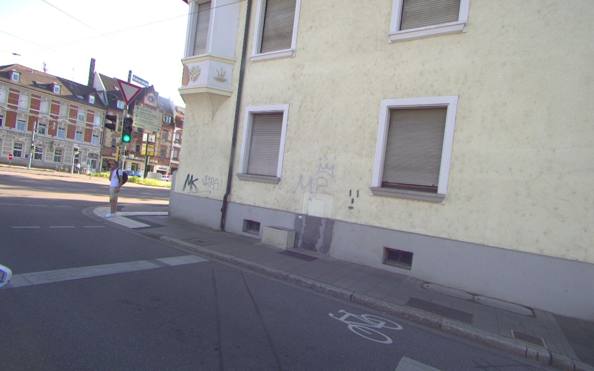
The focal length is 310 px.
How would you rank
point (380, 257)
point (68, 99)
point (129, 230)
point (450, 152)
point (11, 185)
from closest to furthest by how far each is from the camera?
point (450, 152) → point (380, 257) → point (129, 230) → point (11, 185) → point (68, 99)

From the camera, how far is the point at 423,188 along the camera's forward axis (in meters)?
6.46

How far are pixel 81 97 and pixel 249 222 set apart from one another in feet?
193

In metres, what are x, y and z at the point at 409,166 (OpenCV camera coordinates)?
(2.40, -0.58, 6.63)

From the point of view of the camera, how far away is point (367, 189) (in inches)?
273

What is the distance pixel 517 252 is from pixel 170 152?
69201 millimetres

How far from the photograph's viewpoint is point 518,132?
18.2 feet

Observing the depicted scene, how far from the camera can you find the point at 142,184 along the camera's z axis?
31.5 meters

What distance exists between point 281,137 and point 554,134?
225 inches

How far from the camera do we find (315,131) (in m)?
7.68

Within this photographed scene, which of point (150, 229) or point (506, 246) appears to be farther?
point (150, 229)

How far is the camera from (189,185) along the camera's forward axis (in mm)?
10002

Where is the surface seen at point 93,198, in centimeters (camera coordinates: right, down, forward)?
(-959, 21, 1432)

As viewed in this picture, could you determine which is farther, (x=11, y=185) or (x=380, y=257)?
(x=11, y=185)

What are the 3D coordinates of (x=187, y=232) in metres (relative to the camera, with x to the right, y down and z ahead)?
(-2.96, 1.00, 8.21)

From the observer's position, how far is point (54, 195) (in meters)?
13.4

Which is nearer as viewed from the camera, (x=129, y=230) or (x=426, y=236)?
(x=426, y=236)

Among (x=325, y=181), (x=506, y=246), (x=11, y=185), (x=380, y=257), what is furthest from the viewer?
(x=11, y=185)

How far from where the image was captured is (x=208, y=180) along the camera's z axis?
31.5ft

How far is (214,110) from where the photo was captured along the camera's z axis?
950 cm

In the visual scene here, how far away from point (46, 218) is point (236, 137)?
17.8 ft

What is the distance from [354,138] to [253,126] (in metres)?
3.24

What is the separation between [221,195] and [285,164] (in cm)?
242
